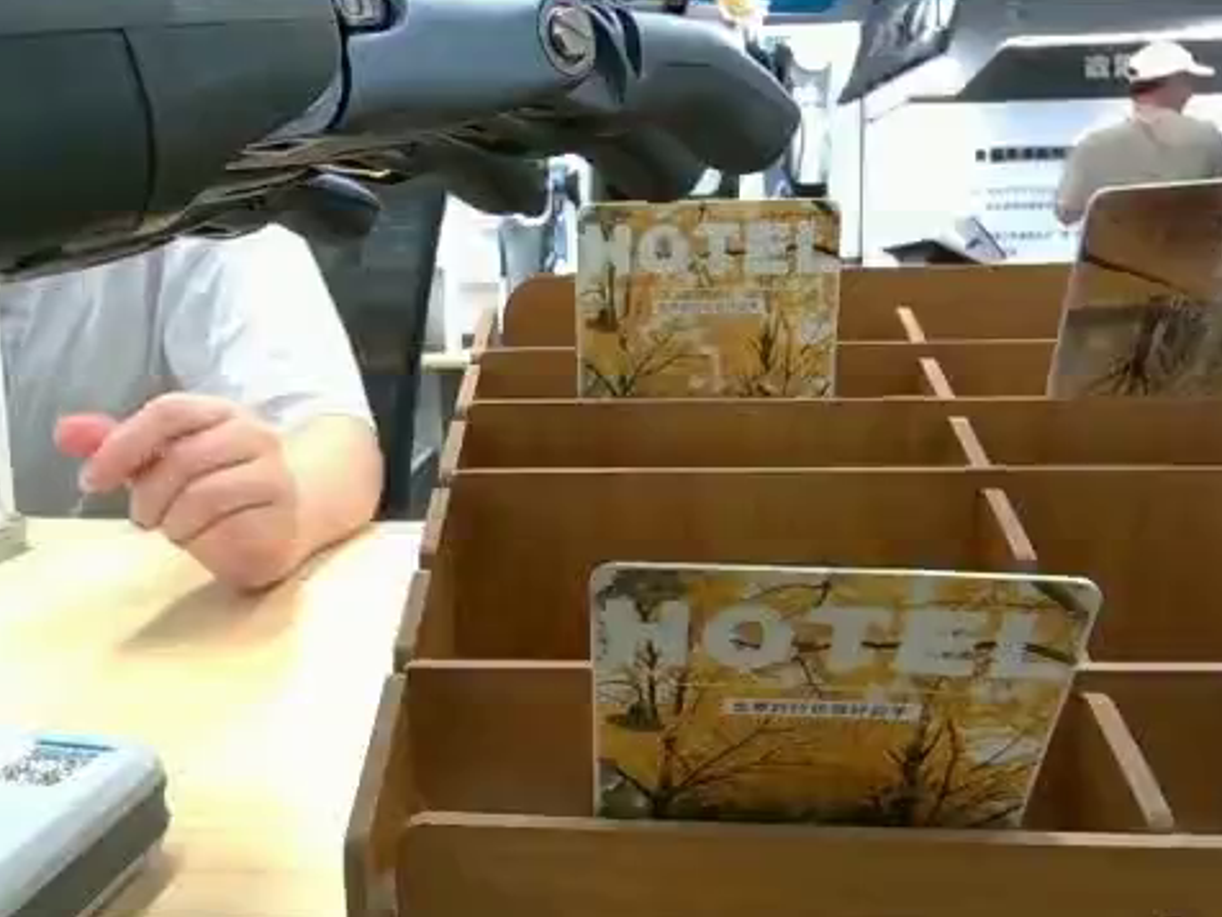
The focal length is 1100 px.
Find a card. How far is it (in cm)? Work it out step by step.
Location: (838, 697)
Endpoints: (595, 688), (1064, 702)
Size in pixels = sqrt((1064 - 595)^2 + (702 - 688)^2) = 469 px
Actual size: about 4.5 cm
Depth = focal length * actual size / size in pixels = 1100 * 4.5 / 469 = 10.6 cm
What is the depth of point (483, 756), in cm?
13.6
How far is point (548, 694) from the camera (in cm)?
13.4
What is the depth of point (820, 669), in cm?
10.5
